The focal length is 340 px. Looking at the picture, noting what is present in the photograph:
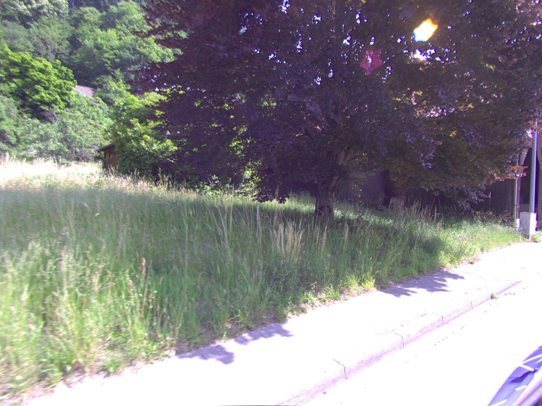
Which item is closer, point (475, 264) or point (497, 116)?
point (497, 116)

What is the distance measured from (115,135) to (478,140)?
15880 mm

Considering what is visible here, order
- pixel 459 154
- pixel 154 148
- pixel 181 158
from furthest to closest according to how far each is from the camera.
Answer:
pixel 154 148
pixel 459 154
pixel 181 158

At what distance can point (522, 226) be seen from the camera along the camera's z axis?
492 inches

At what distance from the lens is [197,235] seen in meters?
5.18

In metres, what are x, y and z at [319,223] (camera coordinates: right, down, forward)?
(1.12, 0.45, 7.74)

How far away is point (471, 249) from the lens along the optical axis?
8.16 m

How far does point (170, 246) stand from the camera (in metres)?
4.96

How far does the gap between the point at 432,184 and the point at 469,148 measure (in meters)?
1.24

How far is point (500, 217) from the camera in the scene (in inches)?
555

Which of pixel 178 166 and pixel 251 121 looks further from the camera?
pixel 178 166

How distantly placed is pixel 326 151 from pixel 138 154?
384 inches

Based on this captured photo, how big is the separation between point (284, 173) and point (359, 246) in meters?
2.06

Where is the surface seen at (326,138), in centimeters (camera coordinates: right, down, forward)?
(115, -131, 712)

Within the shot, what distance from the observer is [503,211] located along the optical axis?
1407 cm

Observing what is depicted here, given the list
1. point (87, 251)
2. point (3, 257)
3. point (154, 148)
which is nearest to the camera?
point (3, 257)

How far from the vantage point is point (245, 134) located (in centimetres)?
538

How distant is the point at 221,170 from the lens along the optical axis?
33.6 feet

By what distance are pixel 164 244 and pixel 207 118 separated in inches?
85.6

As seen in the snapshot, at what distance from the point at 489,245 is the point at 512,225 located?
16.4ft

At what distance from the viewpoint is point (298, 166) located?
25.0ft

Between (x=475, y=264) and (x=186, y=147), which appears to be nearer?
(x=186, y=147)

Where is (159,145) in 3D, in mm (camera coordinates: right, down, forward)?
(-4770, -2332, 14098)
